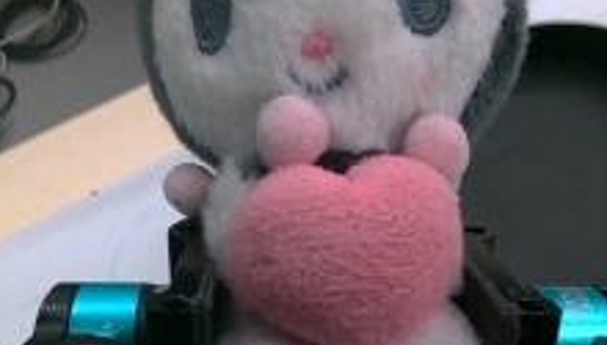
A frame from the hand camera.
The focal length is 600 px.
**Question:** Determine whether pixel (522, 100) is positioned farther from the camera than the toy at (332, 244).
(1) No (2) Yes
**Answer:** (2)

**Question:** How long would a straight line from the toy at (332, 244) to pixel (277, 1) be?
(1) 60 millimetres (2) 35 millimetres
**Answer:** (2)

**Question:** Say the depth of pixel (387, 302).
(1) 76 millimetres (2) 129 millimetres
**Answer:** (1)

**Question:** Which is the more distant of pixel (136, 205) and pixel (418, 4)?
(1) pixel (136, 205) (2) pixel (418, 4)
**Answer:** (1)

